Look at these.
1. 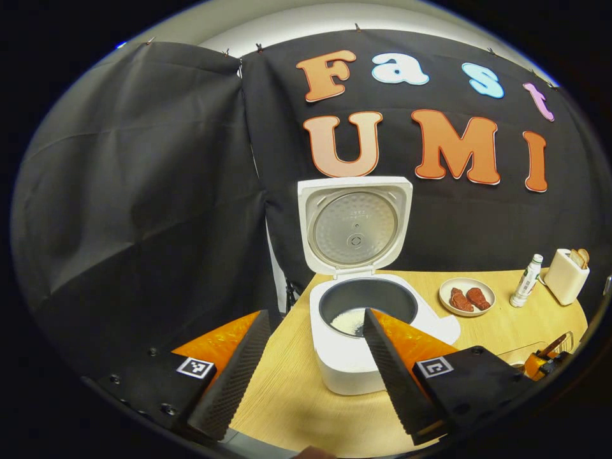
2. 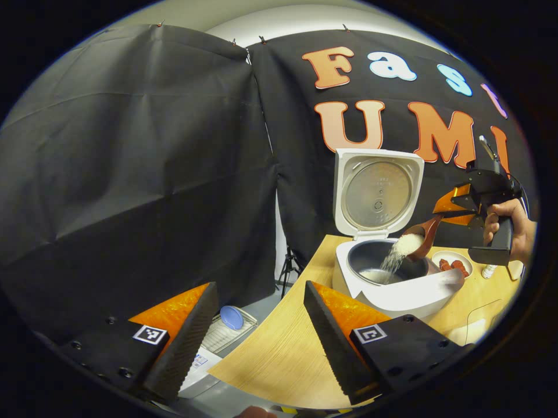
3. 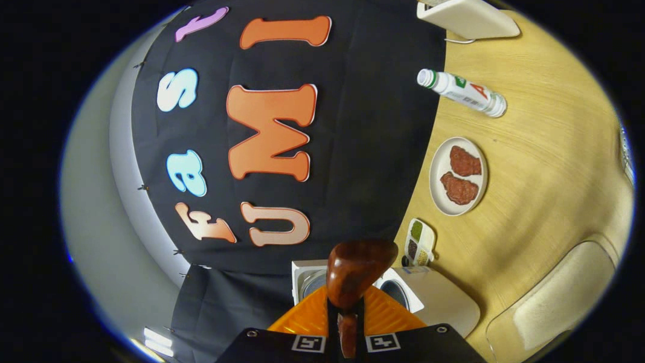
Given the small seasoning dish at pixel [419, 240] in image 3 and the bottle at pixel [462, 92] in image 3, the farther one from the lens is the small seasoning dish.
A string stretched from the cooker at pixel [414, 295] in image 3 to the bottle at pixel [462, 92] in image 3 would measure 438 millimetres.
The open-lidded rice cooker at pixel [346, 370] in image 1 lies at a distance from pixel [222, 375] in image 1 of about 212 millimetres.
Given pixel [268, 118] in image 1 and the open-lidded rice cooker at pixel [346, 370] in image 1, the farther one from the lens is pixel [268, 118] in image 1.
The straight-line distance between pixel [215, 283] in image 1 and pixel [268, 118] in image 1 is 880 millimetres.
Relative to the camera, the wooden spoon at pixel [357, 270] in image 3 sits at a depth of 76 millimetres.
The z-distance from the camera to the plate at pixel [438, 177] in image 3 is 479 millimetres.
